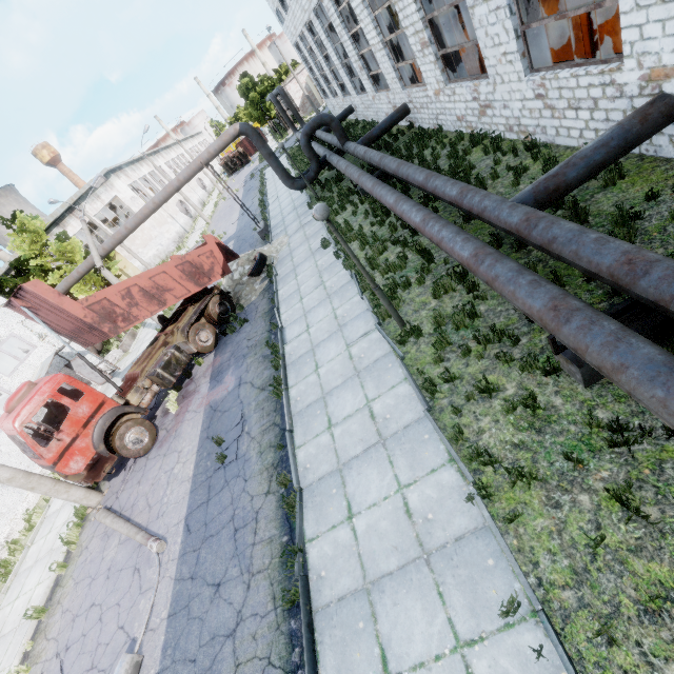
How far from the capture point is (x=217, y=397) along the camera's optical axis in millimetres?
11227

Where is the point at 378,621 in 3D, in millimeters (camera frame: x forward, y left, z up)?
(4551, -562, -3847)

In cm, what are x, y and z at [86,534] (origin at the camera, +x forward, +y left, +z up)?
(1051, 780, -616)

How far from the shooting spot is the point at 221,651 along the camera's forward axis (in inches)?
219

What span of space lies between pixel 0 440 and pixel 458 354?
19.7m

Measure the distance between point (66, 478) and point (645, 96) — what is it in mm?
17457

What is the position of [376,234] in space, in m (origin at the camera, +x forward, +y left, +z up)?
(11.36, -1.33, 3.46)

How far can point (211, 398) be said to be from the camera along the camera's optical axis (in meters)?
11.4

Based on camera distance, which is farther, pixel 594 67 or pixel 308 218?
pixel 308 218

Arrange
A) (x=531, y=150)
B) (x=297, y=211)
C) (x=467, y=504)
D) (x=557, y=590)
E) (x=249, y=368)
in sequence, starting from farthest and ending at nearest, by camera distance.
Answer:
(x=297, y=211), (x=249, y=368), (x=531, y=150), (x=467, y=504), (x=557, y=590)

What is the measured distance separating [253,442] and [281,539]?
2781mm

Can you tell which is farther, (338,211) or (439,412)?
(338,211)

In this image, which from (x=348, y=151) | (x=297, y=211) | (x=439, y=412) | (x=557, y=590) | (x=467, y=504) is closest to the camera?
(x=557, y=590)

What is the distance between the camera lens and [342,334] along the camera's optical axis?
30.6 ft

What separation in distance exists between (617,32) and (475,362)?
10.3 m

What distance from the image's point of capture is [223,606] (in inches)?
239

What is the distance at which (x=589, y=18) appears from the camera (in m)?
9.41

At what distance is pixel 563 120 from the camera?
332 inches

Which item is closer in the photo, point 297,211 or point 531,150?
point 531,150

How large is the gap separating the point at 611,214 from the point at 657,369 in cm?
427

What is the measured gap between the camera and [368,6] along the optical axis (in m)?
14.1

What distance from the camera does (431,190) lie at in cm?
925

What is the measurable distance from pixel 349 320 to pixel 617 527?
6.87 metres
